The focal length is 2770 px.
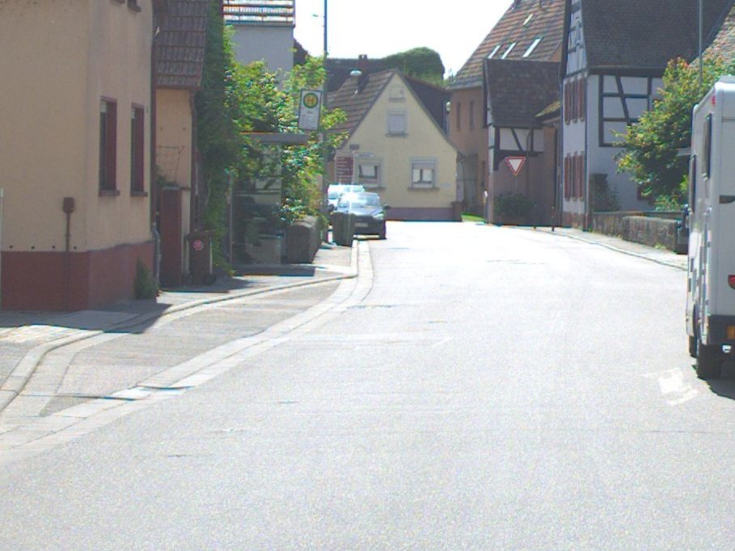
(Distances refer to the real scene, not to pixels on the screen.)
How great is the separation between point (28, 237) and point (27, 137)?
132 centimetres

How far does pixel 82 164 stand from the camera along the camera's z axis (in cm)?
3733

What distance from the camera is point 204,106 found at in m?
48.6

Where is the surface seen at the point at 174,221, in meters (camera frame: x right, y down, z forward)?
(-3.04, -0.84, 43.70)

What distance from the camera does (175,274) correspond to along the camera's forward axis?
42.2m

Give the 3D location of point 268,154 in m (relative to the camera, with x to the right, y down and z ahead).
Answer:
(-1.82, -2.23, 51.55)

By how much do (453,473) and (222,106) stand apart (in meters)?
32.9

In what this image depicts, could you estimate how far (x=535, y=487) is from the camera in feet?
50.7

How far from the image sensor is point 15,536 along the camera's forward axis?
13.3m

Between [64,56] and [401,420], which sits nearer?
[401,420]

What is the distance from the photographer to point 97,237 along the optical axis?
123 ft

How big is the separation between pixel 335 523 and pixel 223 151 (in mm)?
36036

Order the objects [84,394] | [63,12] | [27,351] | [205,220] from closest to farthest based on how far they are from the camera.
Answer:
[84,394] → [27,351] → [63,12] → [205,220]

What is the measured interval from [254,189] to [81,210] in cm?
1814

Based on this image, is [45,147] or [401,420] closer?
[401,420]

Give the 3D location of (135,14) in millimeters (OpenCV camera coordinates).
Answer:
(-3262, -3658, 39142)

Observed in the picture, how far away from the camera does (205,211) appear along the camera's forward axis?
47.8 metres

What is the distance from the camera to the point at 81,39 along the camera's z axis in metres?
37.3

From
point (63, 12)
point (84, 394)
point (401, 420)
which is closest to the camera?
point (401, 420)

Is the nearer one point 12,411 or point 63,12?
point 12,411

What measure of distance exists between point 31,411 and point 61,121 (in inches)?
612

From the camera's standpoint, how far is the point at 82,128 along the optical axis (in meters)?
37.3

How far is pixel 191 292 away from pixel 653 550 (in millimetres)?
31627
